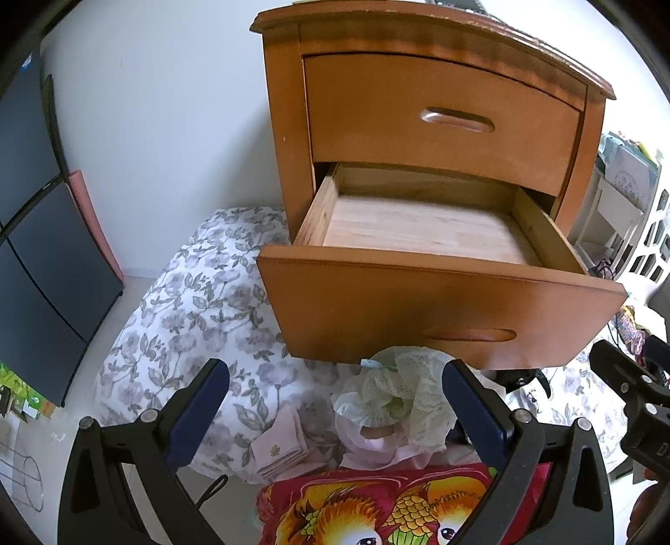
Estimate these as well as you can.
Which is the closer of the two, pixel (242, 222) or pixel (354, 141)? pixel (354, 141)
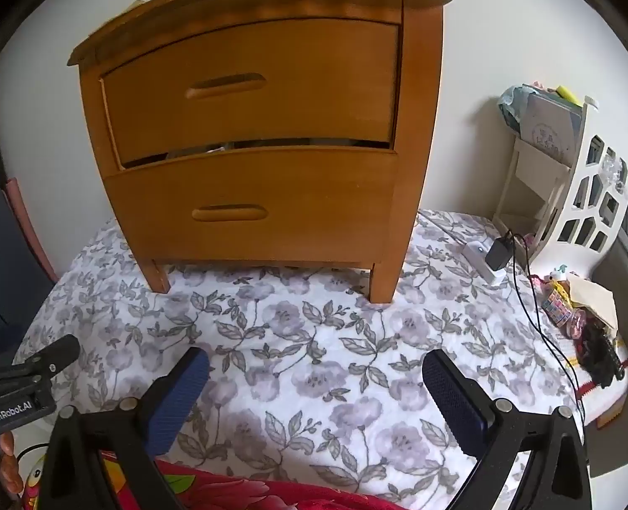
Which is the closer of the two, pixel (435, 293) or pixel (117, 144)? pixel (117, 144)
